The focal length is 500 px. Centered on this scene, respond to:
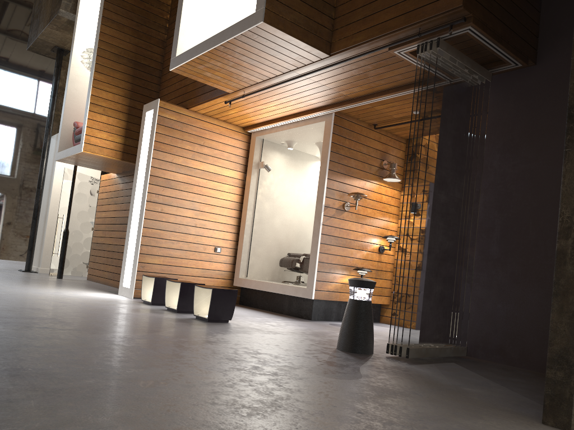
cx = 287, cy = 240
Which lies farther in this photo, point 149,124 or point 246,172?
point 246,172

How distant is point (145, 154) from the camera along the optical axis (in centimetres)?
775

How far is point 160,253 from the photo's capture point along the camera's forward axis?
7702mm

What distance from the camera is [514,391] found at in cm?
359

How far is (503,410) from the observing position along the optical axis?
2.97 metres

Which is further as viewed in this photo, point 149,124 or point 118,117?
point 118,117

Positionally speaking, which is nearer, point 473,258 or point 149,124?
point 473,258

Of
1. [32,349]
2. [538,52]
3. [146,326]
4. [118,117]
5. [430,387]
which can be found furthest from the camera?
[118,117]

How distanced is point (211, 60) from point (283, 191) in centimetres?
346

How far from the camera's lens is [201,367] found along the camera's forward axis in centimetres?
319

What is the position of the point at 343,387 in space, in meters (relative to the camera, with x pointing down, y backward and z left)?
(0.92, -3.08, -0.35)

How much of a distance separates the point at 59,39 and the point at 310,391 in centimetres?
1069

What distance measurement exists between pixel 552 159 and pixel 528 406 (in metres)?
2.72

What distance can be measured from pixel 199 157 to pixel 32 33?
6.25 meters

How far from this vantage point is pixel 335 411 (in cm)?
252

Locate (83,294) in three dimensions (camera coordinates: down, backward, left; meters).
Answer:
(0.80, -7.26, 2.98)

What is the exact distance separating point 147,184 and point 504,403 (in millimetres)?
5920

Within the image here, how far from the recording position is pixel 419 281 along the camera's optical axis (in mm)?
4514

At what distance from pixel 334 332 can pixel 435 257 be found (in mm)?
1845

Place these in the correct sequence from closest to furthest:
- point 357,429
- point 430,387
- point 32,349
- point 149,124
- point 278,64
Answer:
point 357,429
point 32,349
point 430,387
point 278,64
point 149,124

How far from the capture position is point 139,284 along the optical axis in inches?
296

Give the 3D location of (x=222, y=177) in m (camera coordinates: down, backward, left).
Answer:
(-1.05, -8.39, 1.08)

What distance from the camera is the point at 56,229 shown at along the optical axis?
1045cm
